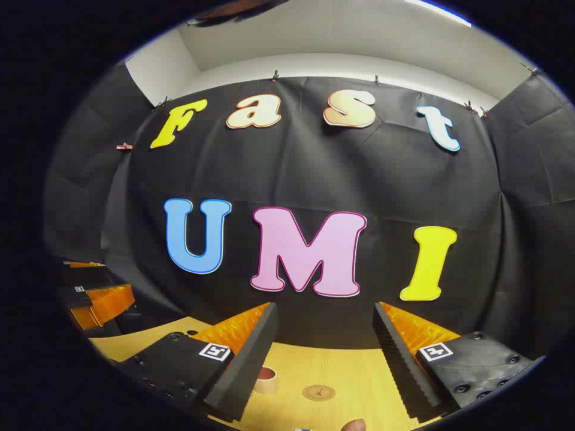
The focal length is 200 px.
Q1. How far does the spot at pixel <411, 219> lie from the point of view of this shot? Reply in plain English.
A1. I'd estimate 523 mm.

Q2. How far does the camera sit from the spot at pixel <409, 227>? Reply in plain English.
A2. 523 mm or so.

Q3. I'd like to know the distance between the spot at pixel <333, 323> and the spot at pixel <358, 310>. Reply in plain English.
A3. Looks like 101 mm.

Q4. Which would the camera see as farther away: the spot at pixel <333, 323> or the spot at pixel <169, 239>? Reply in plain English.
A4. My answer is the spot at pixel <169, 239>.

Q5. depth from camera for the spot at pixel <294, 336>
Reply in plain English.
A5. Around 571 mm.

